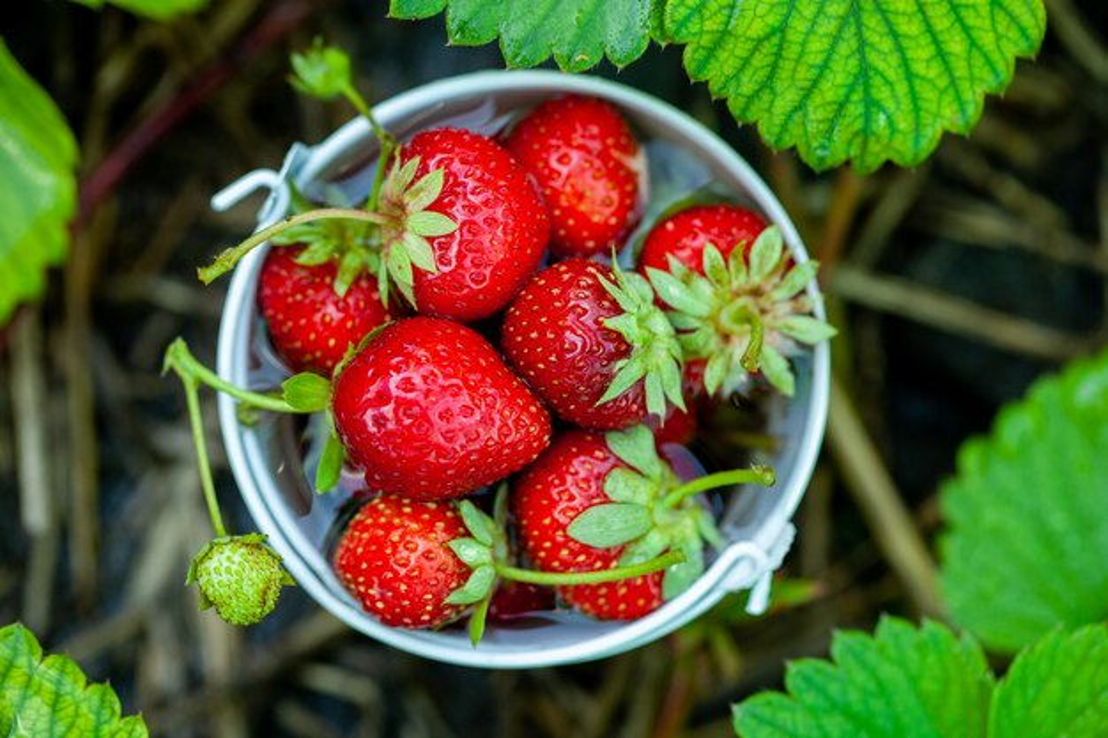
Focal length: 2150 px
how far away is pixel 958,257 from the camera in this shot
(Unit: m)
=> About 0.570 m
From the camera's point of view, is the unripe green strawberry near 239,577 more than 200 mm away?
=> Yes
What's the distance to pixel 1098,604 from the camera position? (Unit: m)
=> About 0.518 m
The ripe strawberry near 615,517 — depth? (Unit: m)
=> About 0.425 m
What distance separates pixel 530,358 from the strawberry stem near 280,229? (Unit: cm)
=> About 5.7 cm
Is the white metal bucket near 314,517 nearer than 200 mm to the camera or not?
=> No
